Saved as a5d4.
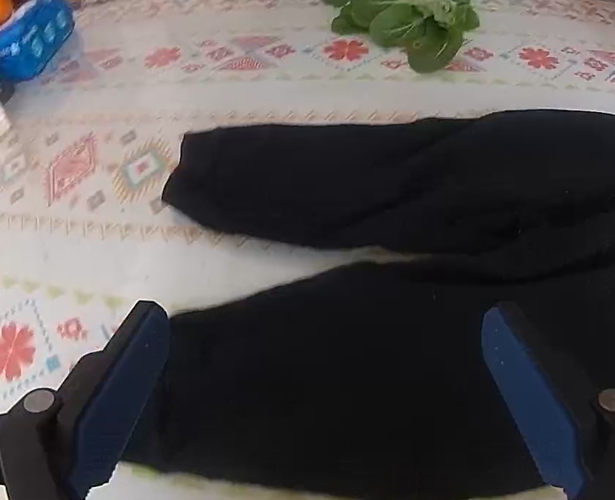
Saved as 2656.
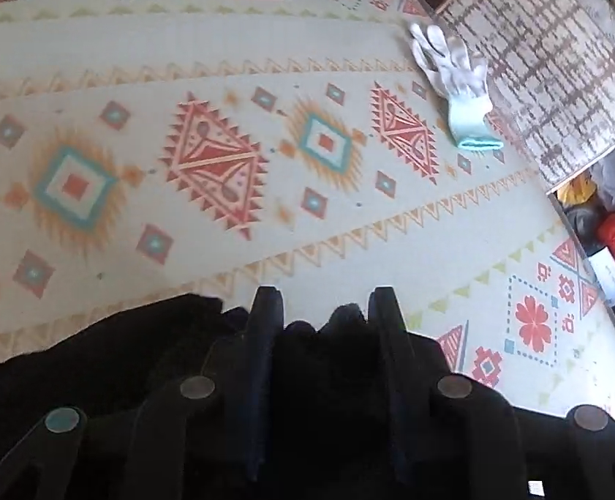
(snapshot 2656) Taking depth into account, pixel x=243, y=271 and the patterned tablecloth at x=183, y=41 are 18 cm apart.
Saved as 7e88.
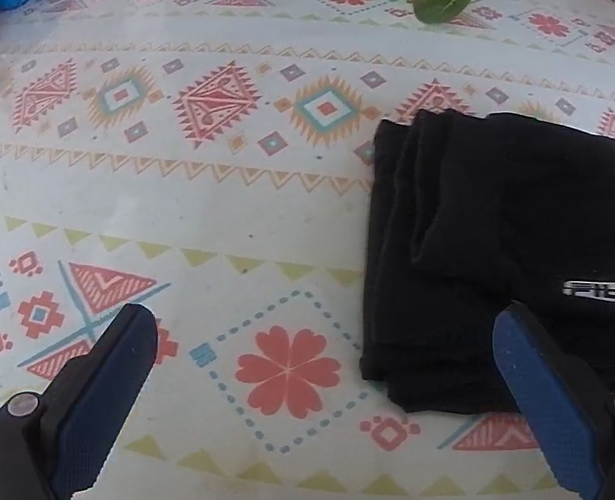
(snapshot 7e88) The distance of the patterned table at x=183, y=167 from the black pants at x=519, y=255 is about 23 cm.
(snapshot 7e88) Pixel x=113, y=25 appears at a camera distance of 43 cm.
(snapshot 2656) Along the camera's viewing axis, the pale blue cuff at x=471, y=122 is 44 cm out.
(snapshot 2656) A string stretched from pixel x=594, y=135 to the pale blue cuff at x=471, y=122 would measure 40 cm.
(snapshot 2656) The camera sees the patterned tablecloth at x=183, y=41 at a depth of 31 cm.
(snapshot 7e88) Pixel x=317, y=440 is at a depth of 22 cm.
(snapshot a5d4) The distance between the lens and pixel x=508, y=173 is 34 cm.
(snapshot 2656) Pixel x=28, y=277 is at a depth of 20 cm.
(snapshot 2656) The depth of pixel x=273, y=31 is 36 cm.
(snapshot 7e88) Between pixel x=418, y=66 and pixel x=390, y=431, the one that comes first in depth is pixel x=390, y=431.
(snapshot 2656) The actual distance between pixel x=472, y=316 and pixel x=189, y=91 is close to 27 cm.
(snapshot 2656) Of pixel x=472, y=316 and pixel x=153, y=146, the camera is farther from pixel x=472, y=316.
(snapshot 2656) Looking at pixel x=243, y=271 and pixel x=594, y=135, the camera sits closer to pixel x=243, y=271.
